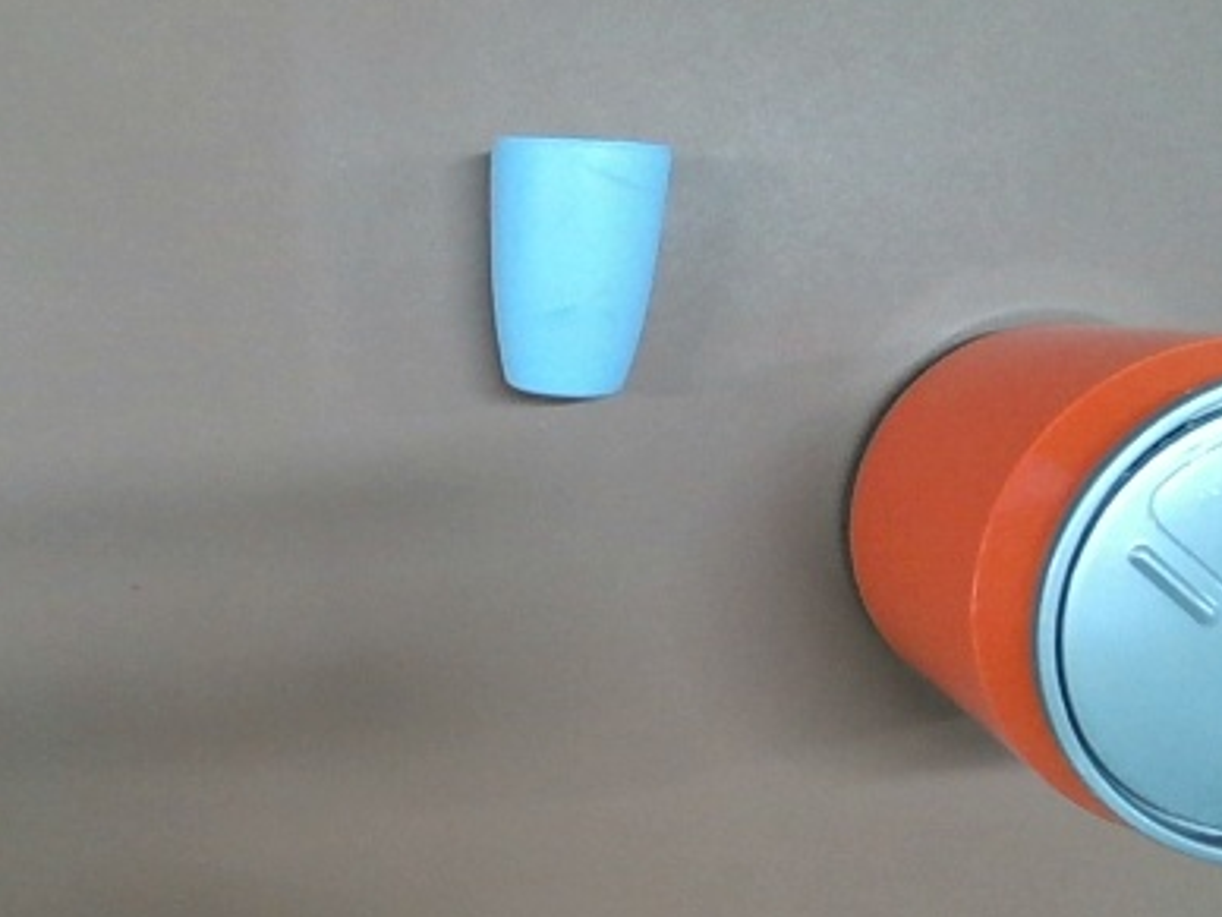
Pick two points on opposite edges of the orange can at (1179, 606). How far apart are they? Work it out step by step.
True span ≈ 17.1 cm
Endpoints: (1179, 335), (1179, 846)
Span in the image = 846 - 335 = 511 px
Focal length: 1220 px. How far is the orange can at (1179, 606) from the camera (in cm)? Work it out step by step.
Depth = focal length · true span / span in the image = 1220 · 17.1 / 511 = 40.8 cm
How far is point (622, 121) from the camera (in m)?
0.555
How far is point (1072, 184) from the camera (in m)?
0.554
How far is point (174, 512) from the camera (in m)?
0.595
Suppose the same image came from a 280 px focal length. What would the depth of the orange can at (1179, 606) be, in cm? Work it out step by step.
Depth = focal length · true span / span in the image = 280 · 17.1 / 511 = 9.4 cm
